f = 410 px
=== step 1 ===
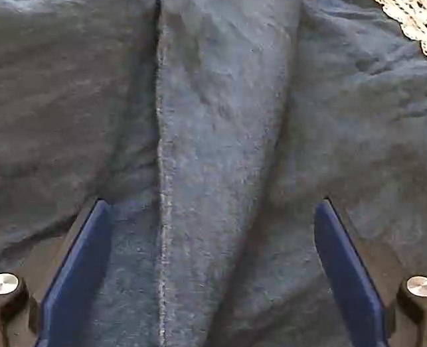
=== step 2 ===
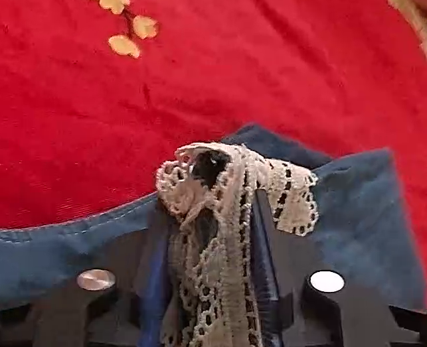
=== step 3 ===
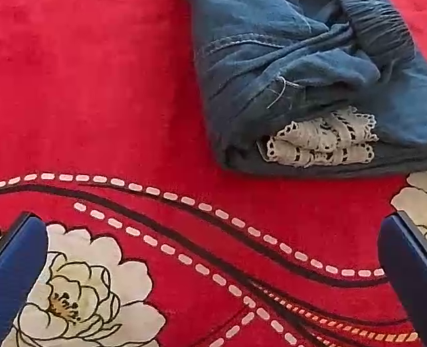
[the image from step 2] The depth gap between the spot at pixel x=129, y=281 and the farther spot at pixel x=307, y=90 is 0.19 m.
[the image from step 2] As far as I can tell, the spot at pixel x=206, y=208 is 0.12 m from the camera.
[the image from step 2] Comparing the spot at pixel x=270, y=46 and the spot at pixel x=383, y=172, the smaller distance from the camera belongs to the spot at pixel x=383, y=172.
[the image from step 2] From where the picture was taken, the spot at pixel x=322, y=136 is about 0.25 m away.
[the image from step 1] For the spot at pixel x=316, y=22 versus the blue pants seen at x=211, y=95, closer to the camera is the blue pants seen at x=211, y=95.
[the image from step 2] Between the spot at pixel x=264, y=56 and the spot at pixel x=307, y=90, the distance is 0.04 m.
